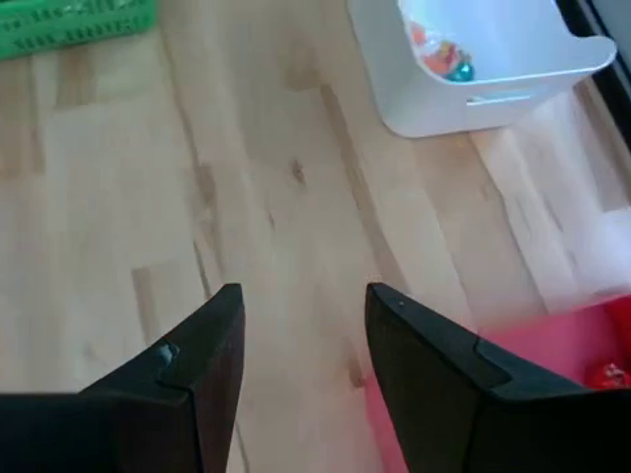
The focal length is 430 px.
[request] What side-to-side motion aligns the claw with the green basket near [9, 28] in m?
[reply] 0.19 meters to the left
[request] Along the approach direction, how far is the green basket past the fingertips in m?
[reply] 0.22 meters
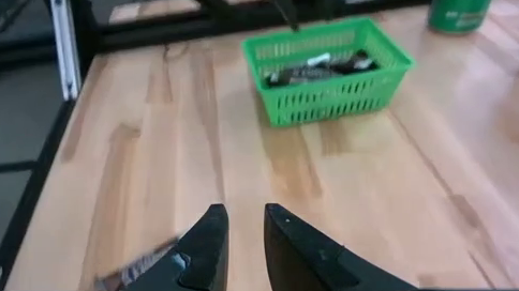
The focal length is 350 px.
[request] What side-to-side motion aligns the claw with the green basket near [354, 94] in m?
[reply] 0.12 meters to the right
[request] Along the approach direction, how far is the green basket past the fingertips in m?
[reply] 0.25 meters
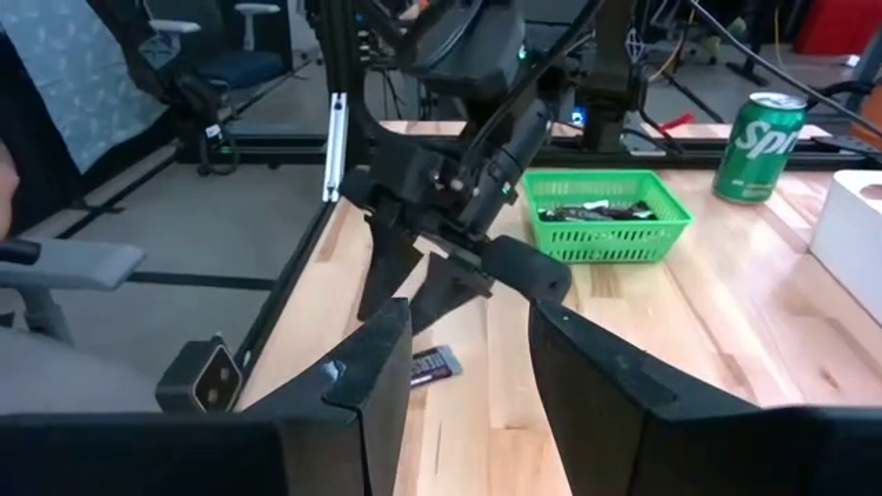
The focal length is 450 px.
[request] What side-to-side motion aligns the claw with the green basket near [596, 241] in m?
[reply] 0.14 meters to the right
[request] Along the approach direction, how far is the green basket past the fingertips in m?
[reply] 0.31 meters
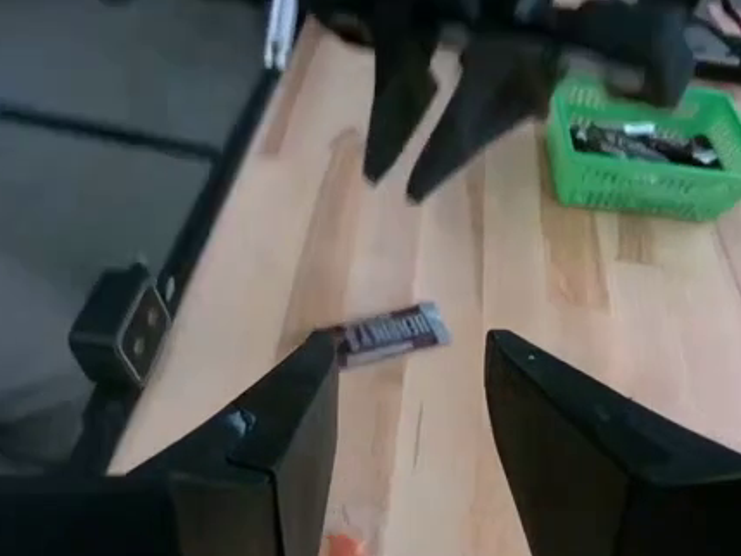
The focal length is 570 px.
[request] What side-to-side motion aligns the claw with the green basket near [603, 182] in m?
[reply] 0.16 meters to the right
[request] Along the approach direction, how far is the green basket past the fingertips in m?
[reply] 0.31 meters
